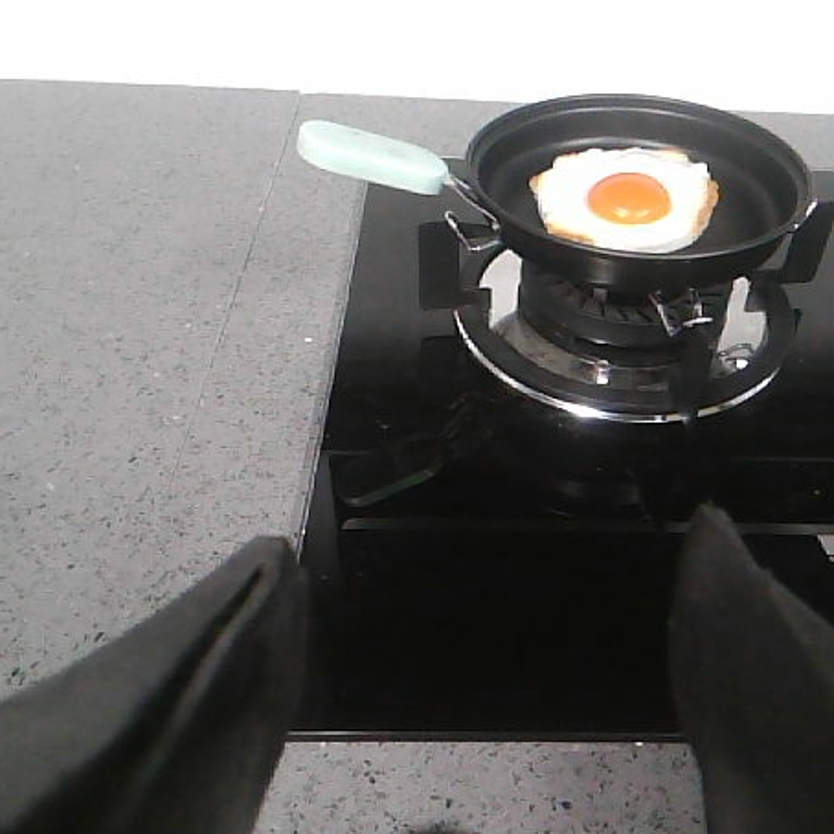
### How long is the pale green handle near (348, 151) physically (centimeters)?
I'd say 6.4 centimeters.

